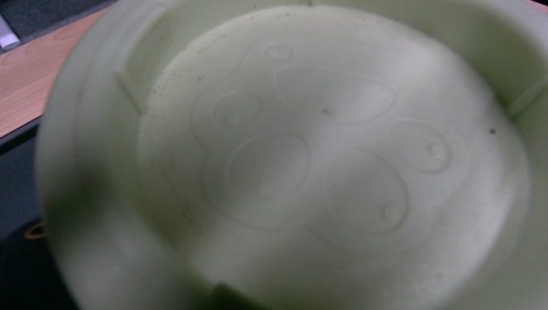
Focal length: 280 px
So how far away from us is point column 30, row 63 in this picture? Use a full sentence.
From where the picture was taken, point column 30, row 63 is about 10.1 inches away.
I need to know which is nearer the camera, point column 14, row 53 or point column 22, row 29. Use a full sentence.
Looking at point column 14, row 53 and point column 22, row 29, the camera sits closer to point column 14, row 53.
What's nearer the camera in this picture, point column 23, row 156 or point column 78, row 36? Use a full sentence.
Of point column 78, row 36 and point column 23, row 156, the one nearer the lens is point column 23, row 156.
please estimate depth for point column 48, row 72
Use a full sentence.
Seen from the camera, point column 48, row 72 lies at a depth of 9.8 inches.
